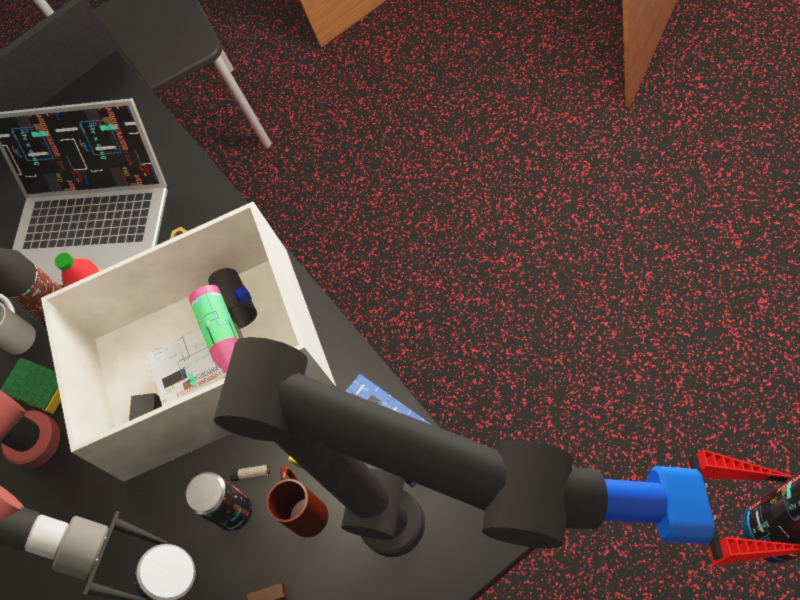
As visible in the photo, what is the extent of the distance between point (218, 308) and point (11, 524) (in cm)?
46.1

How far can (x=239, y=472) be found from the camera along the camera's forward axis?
1553mm

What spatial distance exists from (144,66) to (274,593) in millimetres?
1782

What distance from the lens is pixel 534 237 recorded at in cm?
270.7

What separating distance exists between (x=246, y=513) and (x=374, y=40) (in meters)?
2.073

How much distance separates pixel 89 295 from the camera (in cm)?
164.3

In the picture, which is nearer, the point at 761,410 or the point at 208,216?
the point at 208,216

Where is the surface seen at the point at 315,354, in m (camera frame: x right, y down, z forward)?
(-0.137, 0.089, 1.532)

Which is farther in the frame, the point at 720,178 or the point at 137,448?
the point at 720,178

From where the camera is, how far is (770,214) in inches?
101.26

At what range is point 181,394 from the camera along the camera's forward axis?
5.199 feet

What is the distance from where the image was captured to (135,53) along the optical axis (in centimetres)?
275.2

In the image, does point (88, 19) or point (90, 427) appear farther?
point (88, 19)

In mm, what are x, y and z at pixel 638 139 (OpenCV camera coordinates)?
(702, -473, 2773)

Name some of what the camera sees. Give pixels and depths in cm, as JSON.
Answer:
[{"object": "mug", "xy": [292, 503], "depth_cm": 150.8}, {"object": "can", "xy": [164, 573], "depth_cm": 137.7}]

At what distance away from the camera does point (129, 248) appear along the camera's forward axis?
1.821 m

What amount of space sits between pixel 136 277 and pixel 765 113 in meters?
1.918

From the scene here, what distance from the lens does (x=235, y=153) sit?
10.172 feet
